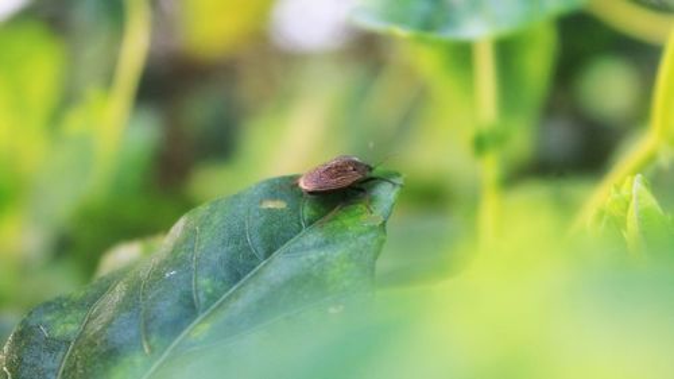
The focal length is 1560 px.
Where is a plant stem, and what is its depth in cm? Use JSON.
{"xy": [487, 134], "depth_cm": 24.5}
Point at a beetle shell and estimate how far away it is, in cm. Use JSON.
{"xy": [334, 174], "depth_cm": 18.8}
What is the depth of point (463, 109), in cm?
28.4
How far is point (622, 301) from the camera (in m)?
0.131
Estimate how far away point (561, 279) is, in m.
0.136
